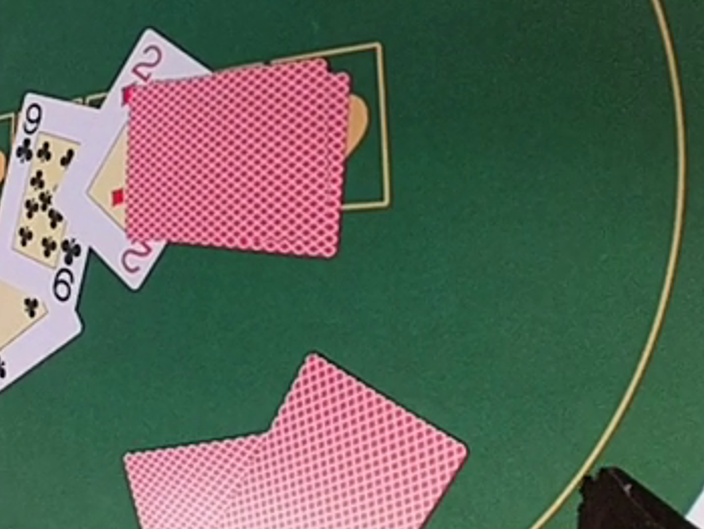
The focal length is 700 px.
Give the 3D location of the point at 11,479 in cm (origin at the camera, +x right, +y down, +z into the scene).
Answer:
(-15.9, 10.7, 29.5)

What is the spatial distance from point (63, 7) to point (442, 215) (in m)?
0.200

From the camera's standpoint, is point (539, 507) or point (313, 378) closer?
point (539, 507)

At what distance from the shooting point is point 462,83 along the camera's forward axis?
21.7 centimetres

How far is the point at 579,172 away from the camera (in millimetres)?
205

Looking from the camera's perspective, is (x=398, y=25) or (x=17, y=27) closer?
(x=398, y=25)

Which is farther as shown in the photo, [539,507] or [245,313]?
[245,313]

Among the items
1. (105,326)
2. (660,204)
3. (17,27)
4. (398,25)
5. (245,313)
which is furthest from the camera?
(17,27)

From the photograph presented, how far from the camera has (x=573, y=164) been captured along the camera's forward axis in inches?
8.07

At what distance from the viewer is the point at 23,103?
11.49 inches

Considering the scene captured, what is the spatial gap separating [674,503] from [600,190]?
0.328 ft

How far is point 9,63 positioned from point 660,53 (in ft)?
0.929

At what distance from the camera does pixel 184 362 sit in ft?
0.843

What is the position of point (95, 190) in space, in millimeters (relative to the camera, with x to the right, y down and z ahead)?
(-106, -29, 273)

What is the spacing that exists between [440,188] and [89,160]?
15.0 centimetres

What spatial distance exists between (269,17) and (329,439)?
0.153 metres

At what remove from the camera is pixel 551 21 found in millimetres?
206

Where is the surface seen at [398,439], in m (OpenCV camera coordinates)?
(0.016, 0.058, 0.226)

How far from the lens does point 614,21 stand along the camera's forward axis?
0.652ft

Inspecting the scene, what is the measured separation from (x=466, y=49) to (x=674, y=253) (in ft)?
0.302

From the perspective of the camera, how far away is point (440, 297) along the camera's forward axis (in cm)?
22.1

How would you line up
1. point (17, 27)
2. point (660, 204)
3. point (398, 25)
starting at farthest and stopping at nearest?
point (17, 27) → point (398, 25) → point (660, 204)

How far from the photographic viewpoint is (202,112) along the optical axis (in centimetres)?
25.3
